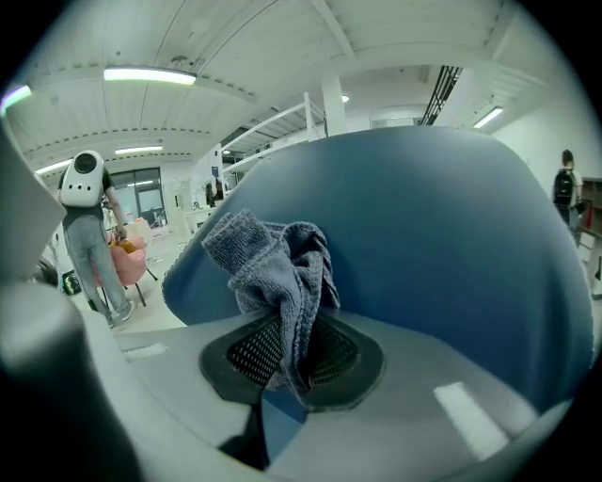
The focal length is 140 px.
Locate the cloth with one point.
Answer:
(273, 259)

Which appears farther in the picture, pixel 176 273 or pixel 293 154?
pixel 176 273

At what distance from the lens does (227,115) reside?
2375mm

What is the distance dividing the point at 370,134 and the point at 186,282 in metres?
0.251

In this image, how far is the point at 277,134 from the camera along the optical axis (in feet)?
6.608

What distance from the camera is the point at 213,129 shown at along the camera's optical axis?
9.418 feet

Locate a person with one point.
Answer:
[88,235]

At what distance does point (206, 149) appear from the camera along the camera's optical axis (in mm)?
3705

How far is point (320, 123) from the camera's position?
1.735 m

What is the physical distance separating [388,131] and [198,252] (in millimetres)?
220

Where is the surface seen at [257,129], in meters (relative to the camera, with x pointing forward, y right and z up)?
(1.723, -0.598, 1.553)

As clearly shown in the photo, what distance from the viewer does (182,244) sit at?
2.810 m

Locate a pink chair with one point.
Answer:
[126, 259]

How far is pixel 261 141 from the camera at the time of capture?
2.206m

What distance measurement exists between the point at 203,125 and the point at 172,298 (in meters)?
4.312

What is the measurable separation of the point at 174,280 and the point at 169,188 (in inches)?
219.15

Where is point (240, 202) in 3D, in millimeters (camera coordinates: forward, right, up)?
(144, -62, 37)

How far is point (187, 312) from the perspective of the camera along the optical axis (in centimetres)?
15.4
